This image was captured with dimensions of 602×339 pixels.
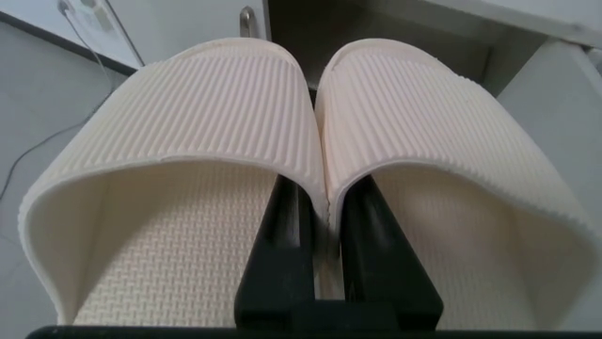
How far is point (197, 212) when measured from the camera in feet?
0.48

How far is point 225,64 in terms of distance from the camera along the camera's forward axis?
6.02 inches

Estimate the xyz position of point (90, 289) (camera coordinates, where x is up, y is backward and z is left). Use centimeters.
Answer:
(-5.0, -12.8, 8.6)

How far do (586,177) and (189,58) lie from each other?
290 millimetres

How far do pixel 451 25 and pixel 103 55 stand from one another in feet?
4.52

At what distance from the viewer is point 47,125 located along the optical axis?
1.28m

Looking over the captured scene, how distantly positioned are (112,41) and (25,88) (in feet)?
1.73

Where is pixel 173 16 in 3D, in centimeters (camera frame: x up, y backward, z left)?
(21.0, -43.0, 17.4)

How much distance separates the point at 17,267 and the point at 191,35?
1088 millimetres

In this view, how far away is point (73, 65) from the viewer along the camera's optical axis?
143.6cm

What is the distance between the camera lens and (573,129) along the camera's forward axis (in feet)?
0.80

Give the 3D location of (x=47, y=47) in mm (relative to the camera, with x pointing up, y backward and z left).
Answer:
(582, -1496, 1213)

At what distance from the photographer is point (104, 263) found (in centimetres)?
13.4

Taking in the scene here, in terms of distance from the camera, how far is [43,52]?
1480mm

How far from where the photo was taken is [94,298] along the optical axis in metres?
0.13

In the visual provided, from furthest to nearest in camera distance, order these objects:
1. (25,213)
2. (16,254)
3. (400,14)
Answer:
(16,254) > (400,14) > (25,213)

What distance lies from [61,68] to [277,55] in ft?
5.61

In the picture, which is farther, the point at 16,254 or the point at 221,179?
the point at 16,254

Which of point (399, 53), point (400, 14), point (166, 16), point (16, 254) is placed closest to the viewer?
point (399, 53)

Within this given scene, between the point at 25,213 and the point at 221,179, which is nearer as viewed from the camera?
the point at 25,213

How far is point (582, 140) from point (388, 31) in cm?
43.4

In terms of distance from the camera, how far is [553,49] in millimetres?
259

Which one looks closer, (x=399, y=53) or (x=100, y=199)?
(x=100, y=199)
